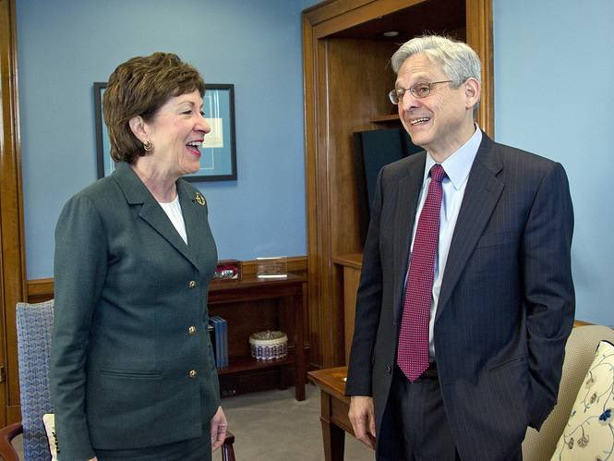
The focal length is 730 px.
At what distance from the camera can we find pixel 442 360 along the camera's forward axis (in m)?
1.64

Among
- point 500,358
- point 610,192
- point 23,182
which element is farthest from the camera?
point 23,182

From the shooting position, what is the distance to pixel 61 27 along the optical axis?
4.08 m

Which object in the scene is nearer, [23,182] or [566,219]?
[566,219]

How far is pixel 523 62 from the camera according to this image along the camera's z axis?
3.03 metres

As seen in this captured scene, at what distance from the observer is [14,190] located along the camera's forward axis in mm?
3949

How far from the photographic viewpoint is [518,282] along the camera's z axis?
1647mm

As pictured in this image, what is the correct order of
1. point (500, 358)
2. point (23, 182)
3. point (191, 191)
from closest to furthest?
point (500, 358)
point (191, 191)
point (23, 182)

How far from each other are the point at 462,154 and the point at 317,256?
3072 mm

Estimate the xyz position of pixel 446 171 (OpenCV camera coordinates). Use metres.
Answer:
(0.33, -0.14, 1.75)

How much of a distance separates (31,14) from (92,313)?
292 cm

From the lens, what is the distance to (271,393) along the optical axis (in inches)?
182

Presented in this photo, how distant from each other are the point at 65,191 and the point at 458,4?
92.9 inches

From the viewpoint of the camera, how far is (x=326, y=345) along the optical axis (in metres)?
4.82

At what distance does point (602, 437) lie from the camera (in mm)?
1873

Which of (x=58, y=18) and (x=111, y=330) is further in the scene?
(x=58, y=18)

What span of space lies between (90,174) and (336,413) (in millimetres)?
2155

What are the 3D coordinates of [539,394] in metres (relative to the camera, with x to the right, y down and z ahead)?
(0.51, 0.36, 1.63)

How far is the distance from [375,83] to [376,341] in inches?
126

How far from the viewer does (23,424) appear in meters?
2.26

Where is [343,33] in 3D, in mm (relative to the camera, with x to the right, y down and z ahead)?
(220, -1202, 4494)

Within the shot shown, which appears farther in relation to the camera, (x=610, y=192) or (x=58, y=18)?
(x=58, y=18)

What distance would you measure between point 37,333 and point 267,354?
229cm
